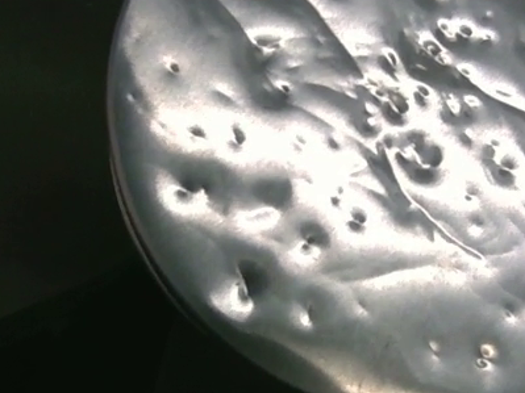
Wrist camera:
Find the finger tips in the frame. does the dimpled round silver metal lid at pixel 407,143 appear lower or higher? higher
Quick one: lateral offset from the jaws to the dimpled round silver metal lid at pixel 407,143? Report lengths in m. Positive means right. 0.011
